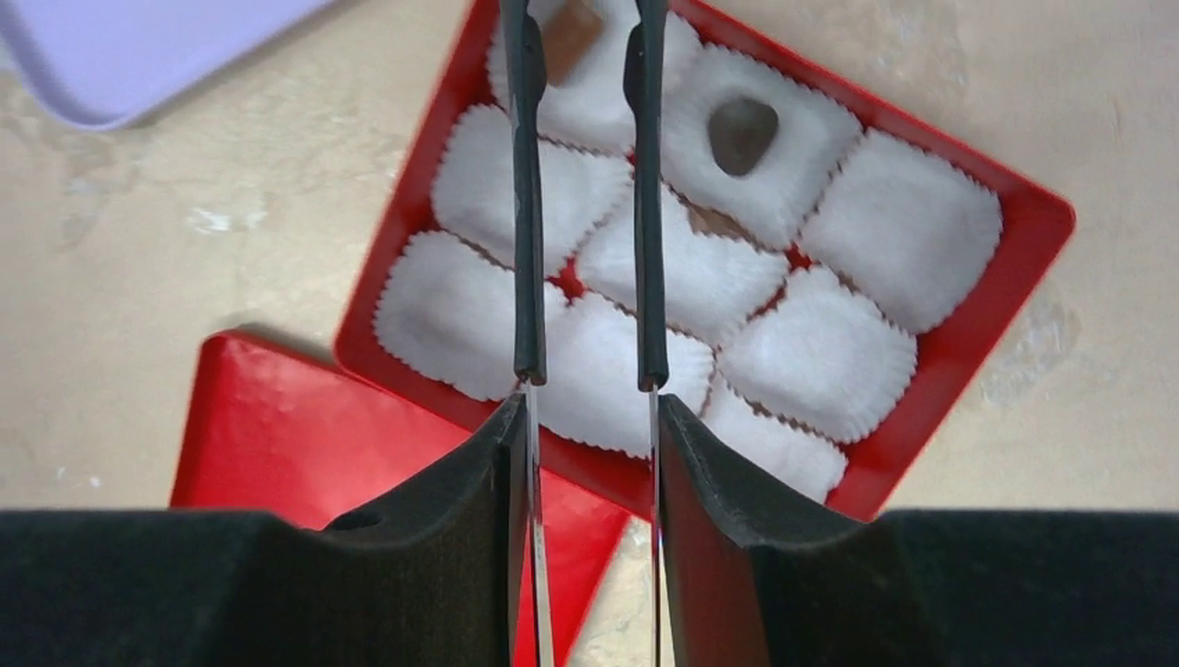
1. How about the chocolate at (743, 121), does it exceed 2 in across? Return a boolean.
false
2. What's the camera depth reading for the red box at (955, 346)?
10.6 in
